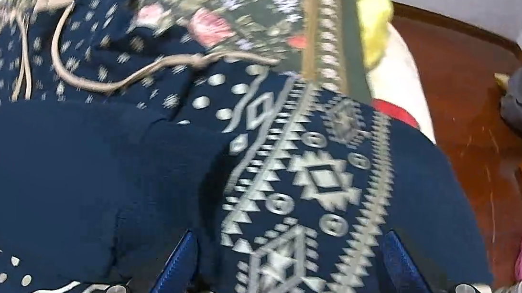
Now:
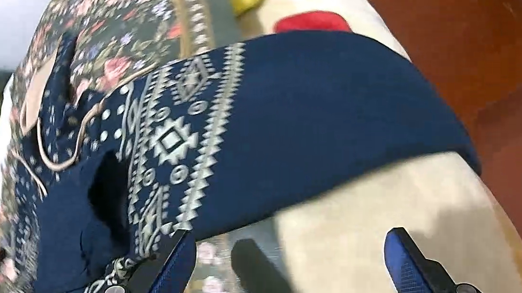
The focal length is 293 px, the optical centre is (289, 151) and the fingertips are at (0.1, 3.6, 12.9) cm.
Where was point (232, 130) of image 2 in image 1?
[393, 208]
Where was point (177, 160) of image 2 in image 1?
[332, 207]
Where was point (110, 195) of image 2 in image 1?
[214, 196]
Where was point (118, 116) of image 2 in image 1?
[233, 94]
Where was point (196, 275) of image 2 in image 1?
out of view
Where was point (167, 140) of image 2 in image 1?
[320, 175]
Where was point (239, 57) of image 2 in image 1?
[385, 129]
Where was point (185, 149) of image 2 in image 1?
[343, 200]
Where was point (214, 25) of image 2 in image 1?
[346, 70]
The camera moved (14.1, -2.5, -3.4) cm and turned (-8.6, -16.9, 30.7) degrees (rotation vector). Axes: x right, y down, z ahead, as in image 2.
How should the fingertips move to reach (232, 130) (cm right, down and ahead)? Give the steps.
Match in image 1: (393, 208)
Lens distortion: small
With the camera's turn undone = (393, 208) rotated by (8.6, 16.9, -30.7) degrees = (507, 74)
Shift in x = 507 - 232 = 275 px
Pixels from centre = 507 - 289 = 218 px
Depth = (focal length * move right - pixels from centre * move ahead) / shift = (293 * 14.1 - 218 * (-3.4)) / 275 = (4131.3 - (-741.2)) / 275 = 4872.5 / 275 = 17.7 cm
Right of the camera = (x - centre x) * depth / focal length = (232 - 289) * 17.7 / 293 = -3.4 cm
Down from the camera = (y - centre y) * depth / focal length = (130 - 151) * 17.7 / 293 = -1.3 cm
Offset = (right, down, depth) - fingertips = (-3.4, -1.3, 17.7) - (0.1, 3.6, 12.9) = (-3.5, -4.9, 4.8) cm
If I closed now, would that point be between the fingertips? no
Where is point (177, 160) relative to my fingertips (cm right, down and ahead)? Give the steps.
Match in image 1: (332, 207)
Lens distortion: small
With the camera's turn undone = (332, 207) rotated by (8.6, 16.9, -30.7) degrees = (436, 111)
Shift in x = 436 - 177 = 259 px
Pixels from centre = 436 - 289 = 147 px
Depth = (focal length * move right - pixels from centre * move ahead) / shift = (293 * 14.1 - 147 * (-3.4)) / 259 = (4131.3 - (-499.8)) / 259 = 4631.1 / 259 = 17.9 cm
Right of the camera: about -7.2 cm
Down from the camera: about 0.5 cm
Offset = (right, down, depth) - fingertips = (-7.2, 0.5, 17.9) - (0.1, 3.6, 12.9) = (-7.3, -3.1, 5.0) cm
If I closed now, would that point be between the fingertips? no
